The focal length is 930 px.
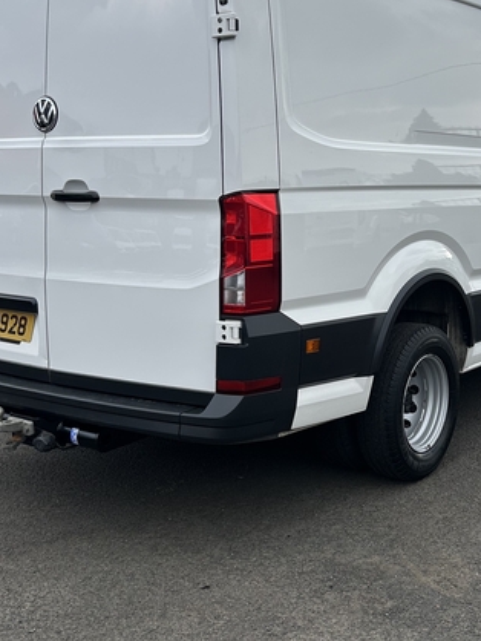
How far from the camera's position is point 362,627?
3.05 metres

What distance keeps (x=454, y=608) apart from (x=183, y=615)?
92cm

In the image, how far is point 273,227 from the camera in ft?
10.9

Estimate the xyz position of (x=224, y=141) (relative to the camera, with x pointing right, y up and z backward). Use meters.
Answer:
(-0.06, 0.63, -3.26)

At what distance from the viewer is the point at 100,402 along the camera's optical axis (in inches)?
144

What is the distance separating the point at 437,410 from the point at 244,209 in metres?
1.76

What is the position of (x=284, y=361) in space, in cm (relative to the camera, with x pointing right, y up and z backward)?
(16, -15, -346)

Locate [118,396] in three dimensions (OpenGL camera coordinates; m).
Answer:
(-0.47, -0.29, -3.67)

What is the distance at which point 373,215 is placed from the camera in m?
3.83

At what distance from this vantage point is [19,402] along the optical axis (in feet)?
12.9

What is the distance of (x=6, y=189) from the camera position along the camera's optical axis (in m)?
3.94

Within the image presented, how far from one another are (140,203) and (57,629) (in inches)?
59.4

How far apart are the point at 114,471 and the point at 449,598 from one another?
1.95 metres

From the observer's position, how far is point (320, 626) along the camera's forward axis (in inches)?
121

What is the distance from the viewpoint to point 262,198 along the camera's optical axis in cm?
331

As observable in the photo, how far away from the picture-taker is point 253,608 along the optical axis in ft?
10.6

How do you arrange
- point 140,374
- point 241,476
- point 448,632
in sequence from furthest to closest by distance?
point 241,476 > point 140,374 > point 448,632

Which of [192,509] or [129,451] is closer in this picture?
[192,509]

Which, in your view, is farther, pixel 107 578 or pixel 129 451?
pixel 129 451

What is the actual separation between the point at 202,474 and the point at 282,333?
50.9 inches

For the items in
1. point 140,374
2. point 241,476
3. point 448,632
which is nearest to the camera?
point 448,632

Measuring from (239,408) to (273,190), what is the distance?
2.62 ft

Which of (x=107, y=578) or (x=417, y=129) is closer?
(x=107, y=578)
